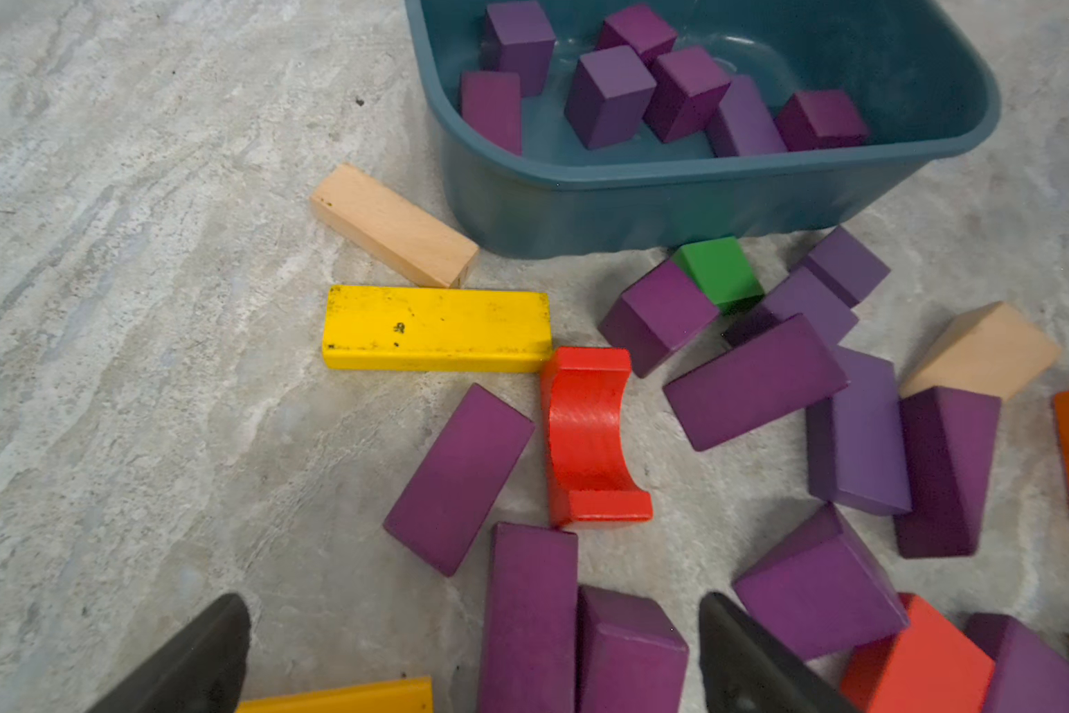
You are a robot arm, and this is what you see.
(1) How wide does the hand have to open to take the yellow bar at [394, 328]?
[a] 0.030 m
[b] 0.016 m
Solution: a
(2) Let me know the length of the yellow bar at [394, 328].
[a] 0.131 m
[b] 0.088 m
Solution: b
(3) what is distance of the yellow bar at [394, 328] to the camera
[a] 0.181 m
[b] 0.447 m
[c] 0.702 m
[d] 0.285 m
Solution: a
